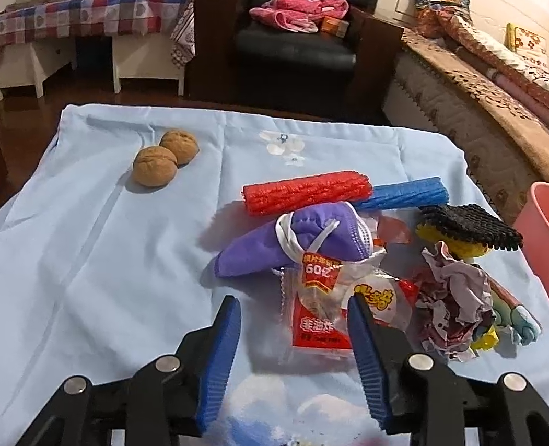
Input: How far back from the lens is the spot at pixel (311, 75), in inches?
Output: 51.3 in
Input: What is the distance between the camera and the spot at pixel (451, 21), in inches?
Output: 46.9 in
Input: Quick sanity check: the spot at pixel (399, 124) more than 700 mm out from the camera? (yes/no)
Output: yes
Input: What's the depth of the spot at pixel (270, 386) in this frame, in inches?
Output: 6.5 in
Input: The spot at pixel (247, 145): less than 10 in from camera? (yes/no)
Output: no
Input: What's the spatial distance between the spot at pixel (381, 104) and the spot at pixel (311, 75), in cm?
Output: 36.6 cm
